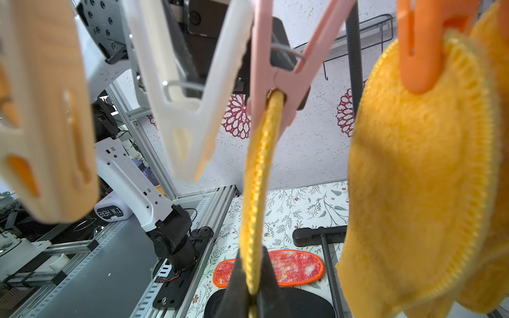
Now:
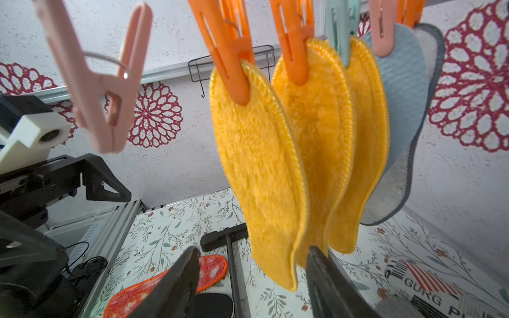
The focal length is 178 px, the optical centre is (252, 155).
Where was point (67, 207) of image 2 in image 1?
[186, 184]
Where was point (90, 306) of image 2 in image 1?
[203, 265]
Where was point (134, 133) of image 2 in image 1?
[234, 125]
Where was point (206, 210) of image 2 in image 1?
[296, 203]
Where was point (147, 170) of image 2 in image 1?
[241, 159]
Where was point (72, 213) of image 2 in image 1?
[189, 188]
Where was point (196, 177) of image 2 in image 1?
[284, 169]
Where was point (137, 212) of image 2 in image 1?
[233, 196]
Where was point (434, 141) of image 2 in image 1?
out of view
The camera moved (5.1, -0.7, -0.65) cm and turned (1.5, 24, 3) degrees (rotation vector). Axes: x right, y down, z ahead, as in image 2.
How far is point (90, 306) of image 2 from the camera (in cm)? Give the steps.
Match in image 1: (203, 265)
Lens distortion: small, but non-square pixels can throw off triangulation
Depth by eye ≈ 36.1 cm
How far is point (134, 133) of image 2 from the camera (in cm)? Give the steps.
Match in image 1: (234, 125)
Lens distortion: small
Corrected for the turn = (234, 125) rotated by (-1.5, -24, -3) degrees = (149, 129)
Shift in x = 149 − 134 = 15 px
Pixels from centre = 149 − 252 = -103 px
Depth = (focal length × move right − pixels from centre × move ahead) ÷ shift = (178 × 5.1 − (-103) × (-0.65)) ÷ 15 = (907.8 − 66.95) ÷ 15 = 840.85 ÷ 15 = 56.1 cm
